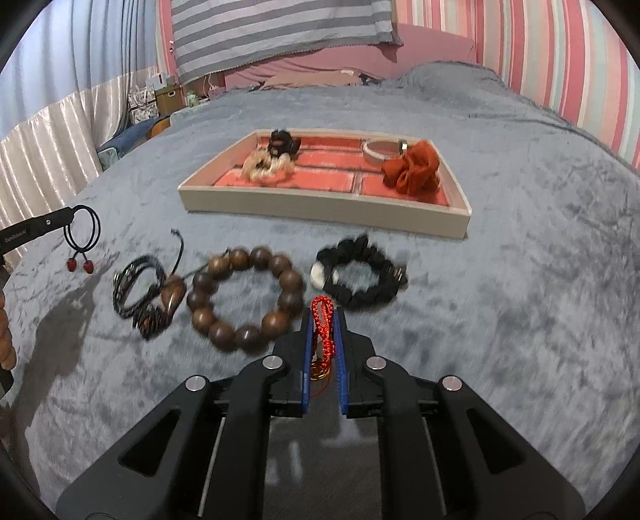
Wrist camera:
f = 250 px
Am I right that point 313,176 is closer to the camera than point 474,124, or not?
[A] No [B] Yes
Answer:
B
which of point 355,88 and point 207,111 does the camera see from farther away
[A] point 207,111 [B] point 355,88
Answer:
B
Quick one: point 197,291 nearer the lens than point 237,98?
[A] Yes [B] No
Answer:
A
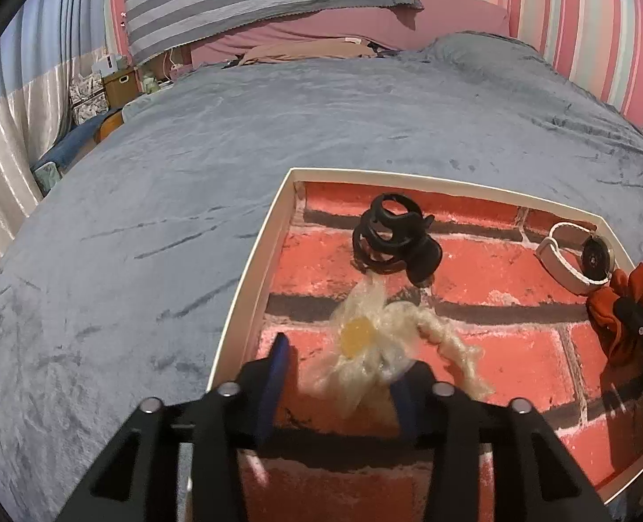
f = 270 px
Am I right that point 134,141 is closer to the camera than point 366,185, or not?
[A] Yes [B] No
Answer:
B
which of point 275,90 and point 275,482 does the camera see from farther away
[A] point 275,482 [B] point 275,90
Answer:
B
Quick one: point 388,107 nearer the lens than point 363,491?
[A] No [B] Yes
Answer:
A
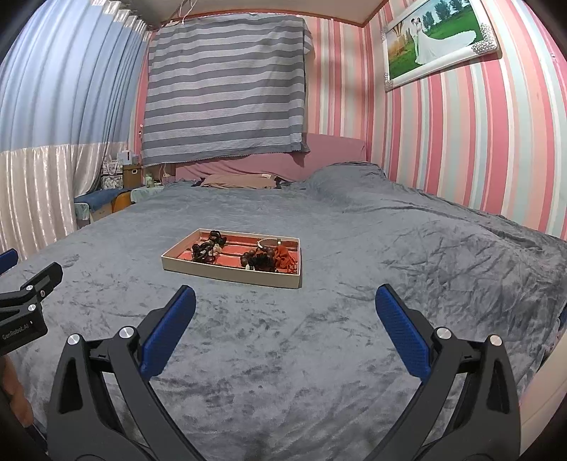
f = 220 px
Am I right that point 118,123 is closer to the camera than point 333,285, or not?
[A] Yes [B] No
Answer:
B
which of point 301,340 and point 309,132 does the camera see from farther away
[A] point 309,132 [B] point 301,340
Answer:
A
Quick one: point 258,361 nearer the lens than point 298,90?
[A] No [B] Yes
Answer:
B
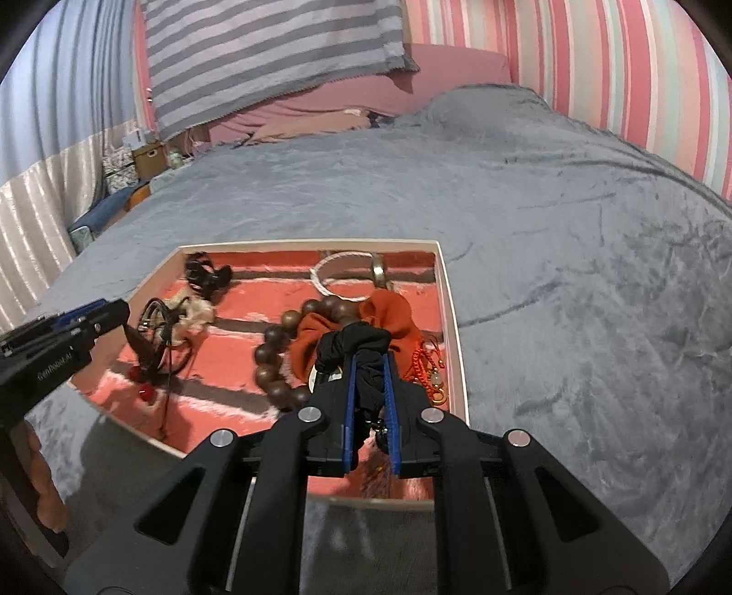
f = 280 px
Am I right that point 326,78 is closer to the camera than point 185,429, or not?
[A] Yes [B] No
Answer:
B
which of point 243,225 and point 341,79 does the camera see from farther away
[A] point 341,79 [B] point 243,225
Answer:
A
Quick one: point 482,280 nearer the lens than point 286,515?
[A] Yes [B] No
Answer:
B
